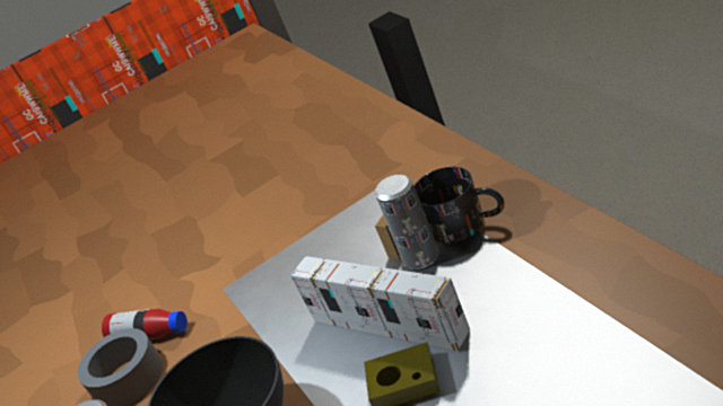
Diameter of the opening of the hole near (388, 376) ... 3.2 centimeters
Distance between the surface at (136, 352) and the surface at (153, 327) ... 6.5 centimeters
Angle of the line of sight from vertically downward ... 57°
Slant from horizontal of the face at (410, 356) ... 0°
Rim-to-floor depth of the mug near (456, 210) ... 6.5 centimeters
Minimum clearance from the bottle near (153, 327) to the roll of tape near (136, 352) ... 0.9 centimeters
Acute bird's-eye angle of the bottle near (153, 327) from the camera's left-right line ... 13°
